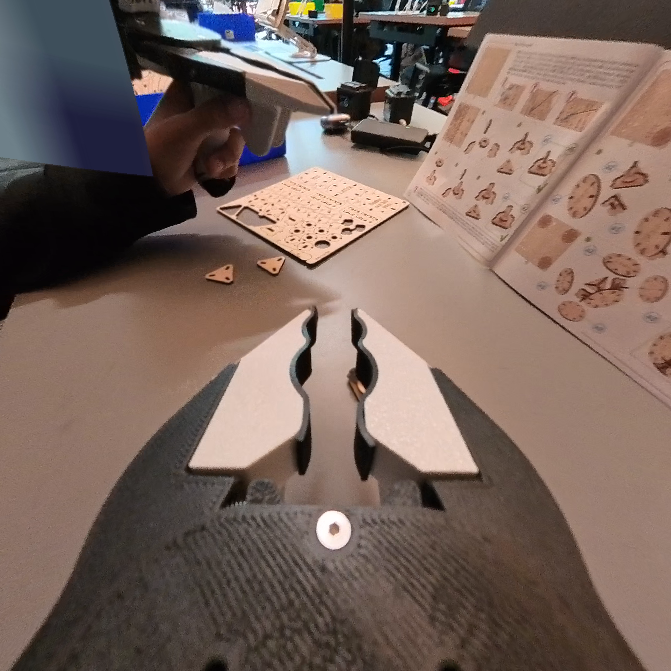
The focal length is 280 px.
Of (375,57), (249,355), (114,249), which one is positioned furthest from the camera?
(375,57)

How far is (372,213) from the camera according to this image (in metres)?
0.362

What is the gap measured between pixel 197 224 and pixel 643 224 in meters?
0.421

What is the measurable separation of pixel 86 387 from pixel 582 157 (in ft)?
1.373

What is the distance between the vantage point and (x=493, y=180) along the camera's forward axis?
0.289 m

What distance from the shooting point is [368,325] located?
11.7cm

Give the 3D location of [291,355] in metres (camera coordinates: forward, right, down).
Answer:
(0.098, -0.015, 0.007)

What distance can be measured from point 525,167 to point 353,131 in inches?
13.88

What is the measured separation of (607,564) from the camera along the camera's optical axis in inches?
5.56

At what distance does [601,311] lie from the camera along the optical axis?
22.0 cm

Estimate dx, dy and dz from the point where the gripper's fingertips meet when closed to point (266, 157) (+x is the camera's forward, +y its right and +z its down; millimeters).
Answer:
(328, -118, -290)

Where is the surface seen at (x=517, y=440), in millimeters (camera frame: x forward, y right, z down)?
(181, 117, 68)

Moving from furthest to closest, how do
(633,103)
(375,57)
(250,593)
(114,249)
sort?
(375,57) > (114,249) > (633,103) > (250,593)

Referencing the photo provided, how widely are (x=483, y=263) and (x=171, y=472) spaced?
32.1 centimetres

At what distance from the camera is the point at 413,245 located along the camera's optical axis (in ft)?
1.055

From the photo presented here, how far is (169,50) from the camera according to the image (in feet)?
0.646

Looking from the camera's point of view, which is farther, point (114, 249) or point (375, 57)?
point (375, 57)

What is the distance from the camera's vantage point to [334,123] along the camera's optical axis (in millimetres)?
557

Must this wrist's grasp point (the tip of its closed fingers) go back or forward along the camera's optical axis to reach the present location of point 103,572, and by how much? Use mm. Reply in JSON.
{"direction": "back", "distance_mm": 105}

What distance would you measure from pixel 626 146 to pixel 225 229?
0.370m

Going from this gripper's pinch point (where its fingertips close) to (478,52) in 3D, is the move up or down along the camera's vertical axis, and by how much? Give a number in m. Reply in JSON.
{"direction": "up", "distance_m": 0.288}

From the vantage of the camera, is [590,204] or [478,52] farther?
[478,52]

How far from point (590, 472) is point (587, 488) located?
0.011m

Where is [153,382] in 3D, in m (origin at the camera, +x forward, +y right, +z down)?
(0.208, -0.134, 0.035)

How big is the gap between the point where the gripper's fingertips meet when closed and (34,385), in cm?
23.3

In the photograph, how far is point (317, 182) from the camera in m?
0.420
